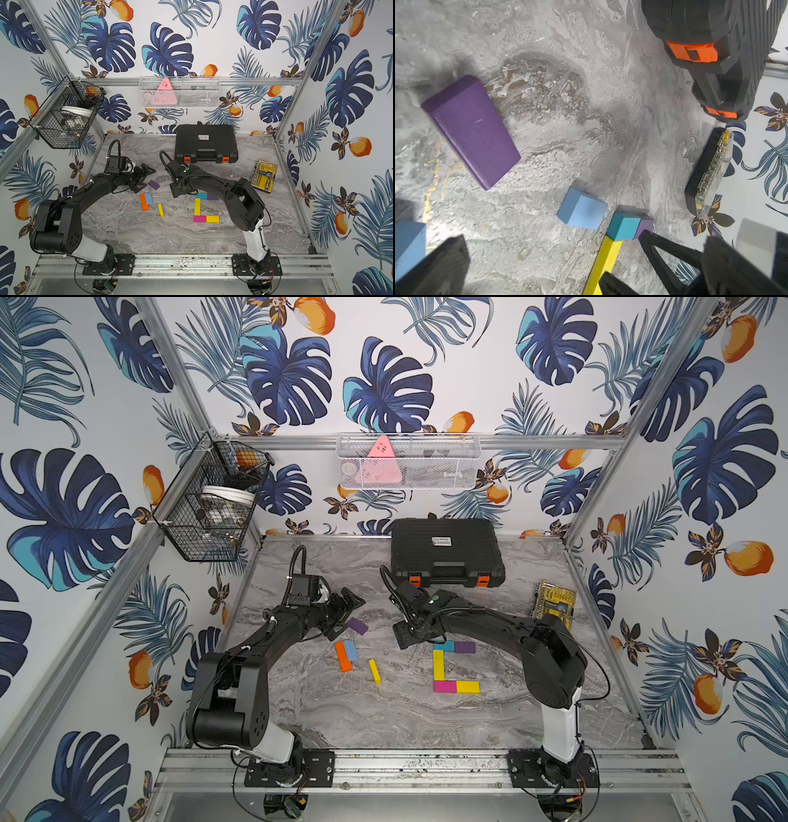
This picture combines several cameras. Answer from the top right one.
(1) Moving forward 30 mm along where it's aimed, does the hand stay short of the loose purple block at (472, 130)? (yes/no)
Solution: yes
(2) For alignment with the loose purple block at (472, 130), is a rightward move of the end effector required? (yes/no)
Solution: no
